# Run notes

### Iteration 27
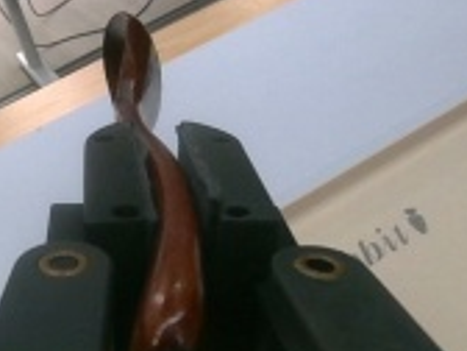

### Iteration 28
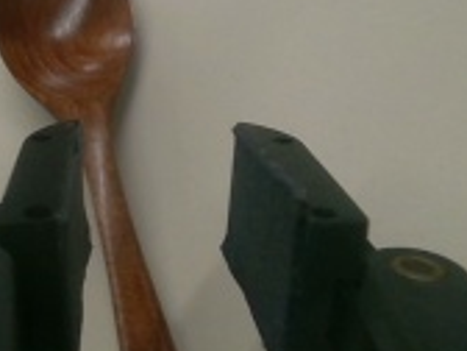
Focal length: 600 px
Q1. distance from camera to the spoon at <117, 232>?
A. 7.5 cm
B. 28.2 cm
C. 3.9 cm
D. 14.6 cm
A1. D.

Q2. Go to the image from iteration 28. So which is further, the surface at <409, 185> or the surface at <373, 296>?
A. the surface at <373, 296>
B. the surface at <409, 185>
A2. B.

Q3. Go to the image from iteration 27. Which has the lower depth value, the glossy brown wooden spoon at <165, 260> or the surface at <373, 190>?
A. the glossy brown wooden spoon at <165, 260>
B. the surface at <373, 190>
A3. A.

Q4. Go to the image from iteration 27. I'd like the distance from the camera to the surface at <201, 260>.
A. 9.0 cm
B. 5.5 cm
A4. A.

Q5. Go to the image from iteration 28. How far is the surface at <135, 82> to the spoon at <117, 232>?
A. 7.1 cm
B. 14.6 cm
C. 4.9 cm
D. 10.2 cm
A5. C.

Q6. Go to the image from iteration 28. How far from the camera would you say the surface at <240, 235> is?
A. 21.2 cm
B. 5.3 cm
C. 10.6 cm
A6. C.

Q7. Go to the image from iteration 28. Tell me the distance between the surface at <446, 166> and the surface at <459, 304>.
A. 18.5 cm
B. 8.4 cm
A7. B.

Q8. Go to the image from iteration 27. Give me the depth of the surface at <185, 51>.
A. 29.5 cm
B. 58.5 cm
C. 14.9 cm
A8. B.

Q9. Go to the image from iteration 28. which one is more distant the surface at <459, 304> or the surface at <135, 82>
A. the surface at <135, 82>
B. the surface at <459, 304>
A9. A.

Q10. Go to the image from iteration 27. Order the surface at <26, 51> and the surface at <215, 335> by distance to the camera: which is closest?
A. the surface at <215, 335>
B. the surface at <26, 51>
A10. A.

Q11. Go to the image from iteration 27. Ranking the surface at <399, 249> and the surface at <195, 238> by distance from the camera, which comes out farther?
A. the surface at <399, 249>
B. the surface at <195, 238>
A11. A.

